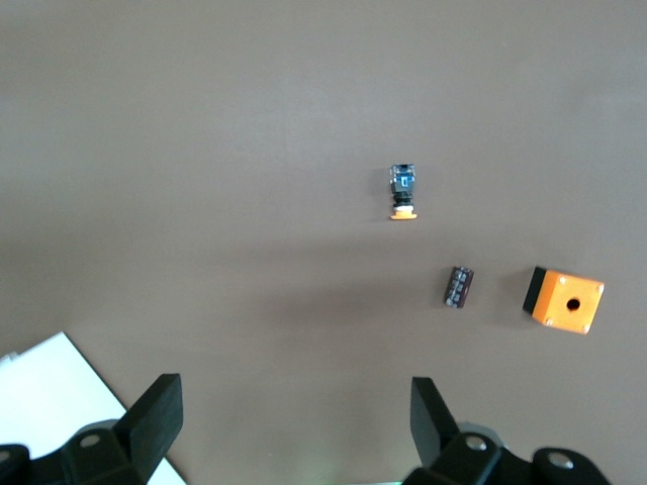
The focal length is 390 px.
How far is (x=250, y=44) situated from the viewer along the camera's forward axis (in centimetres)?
56.2

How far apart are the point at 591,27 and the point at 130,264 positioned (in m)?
0.775

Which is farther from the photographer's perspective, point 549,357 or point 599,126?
point 549,357

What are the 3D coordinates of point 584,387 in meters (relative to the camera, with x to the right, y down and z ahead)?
(0.437, 0.243, 0.655)

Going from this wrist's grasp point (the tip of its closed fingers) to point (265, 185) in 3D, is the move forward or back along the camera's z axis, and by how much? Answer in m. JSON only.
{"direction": "forward", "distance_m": 0.434}

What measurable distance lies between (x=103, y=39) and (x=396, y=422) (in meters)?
0.755

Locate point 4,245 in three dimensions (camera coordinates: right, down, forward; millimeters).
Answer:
(-509, 2, 614)

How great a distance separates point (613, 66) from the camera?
0.566m

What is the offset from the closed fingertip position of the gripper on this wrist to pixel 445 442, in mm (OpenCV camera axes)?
(46, -2, -50)

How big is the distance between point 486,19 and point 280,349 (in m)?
0.588

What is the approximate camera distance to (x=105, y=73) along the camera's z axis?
56.9cm

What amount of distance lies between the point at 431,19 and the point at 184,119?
38.7 centimetres

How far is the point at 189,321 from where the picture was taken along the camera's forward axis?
635 millimetres

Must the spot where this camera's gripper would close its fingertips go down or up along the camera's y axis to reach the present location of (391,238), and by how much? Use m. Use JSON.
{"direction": "up", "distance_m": 0.068}

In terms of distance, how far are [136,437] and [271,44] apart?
56.5 centimetres

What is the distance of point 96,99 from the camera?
576 millimetres

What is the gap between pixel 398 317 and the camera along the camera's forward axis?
2.079 ft

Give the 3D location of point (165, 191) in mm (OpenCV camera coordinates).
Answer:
(-247, -81, 599)

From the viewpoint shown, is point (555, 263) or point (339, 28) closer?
point (339, 28)

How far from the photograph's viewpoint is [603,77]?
569 millimetres

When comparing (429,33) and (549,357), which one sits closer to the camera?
(429,33)

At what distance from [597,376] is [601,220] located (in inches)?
10.40

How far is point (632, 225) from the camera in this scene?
1.992 ft

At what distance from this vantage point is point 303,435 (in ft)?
2.202

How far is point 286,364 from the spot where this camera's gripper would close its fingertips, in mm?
507
